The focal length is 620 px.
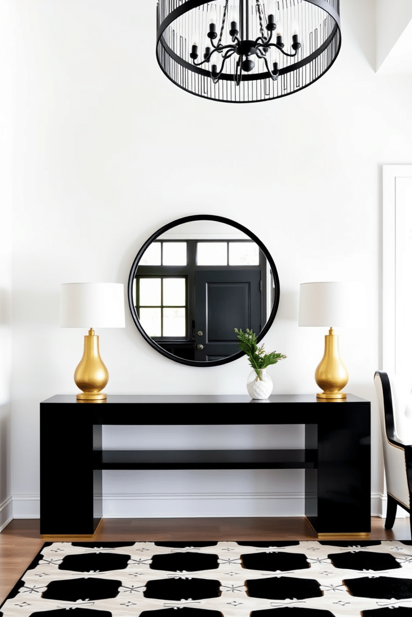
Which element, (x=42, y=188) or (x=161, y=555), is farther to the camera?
(x=42, y=188)

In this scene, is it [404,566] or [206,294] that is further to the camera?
[206,294]

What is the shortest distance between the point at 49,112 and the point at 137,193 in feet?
2.51

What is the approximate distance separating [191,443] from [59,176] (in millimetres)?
1908

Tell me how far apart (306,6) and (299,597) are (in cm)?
277

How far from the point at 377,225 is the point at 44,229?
2.14 metres

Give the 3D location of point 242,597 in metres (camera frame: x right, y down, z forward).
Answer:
(0.16, 1.25, 2.63)

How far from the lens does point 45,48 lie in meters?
4.05

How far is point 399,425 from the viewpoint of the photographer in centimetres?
368

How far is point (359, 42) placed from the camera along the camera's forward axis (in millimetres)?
4069

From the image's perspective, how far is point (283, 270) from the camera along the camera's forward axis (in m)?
4.02

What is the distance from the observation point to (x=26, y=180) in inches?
158

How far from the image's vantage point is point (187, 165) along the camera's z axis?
4.02 metres

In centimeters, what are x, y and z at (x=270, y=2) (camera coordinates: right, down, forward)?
(36, -171, 354)

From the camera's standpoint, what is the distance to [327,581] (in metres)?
2.80

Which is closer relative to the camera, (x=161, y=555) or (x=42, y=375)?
(x=161, y=555)

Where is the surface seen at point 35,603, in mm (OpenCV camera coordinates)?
(-715, 1244, 2573)

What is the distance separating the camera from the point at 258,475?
393cm

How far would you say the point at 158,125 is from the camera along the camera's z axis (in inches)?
159

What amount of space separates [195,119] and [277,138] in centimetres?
54

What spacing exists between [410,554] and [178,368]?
67.9 inches
